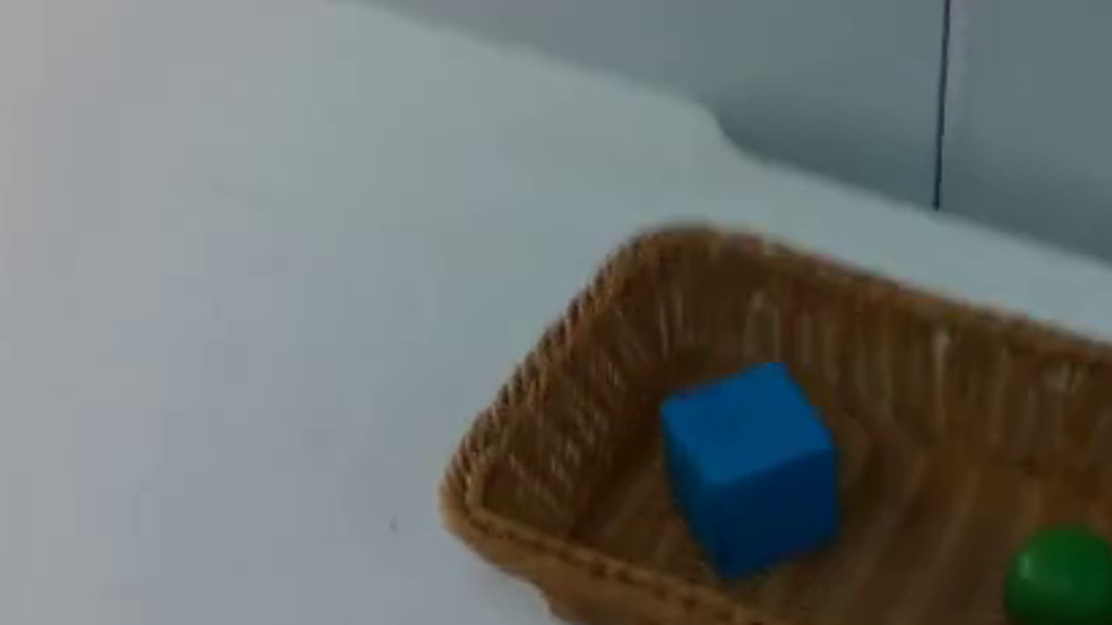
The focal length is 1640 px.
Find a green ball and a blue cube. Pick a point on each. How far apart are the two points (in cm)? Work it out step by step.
Green ball: at (1067, 596), depth ≈ 56.9 cm
Blue cube: at (753, 466), depth ≈ 58.6 cm
Offset in the image plane ≈ 11.7 cm
Depth offset = 58.6 - 56.9 = 1.7 cm
Total distance = √(offset in the image plane² + depth offset²) = √(11.7² + 1.7²) = 11.8 cm
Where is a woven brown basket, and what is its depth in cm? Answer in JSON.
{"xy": [988, 426], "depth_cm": 65.7}
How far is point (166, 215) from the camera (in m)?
0.806
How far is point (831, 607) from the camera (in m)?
0.611
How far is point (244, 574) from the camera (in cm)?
64.8
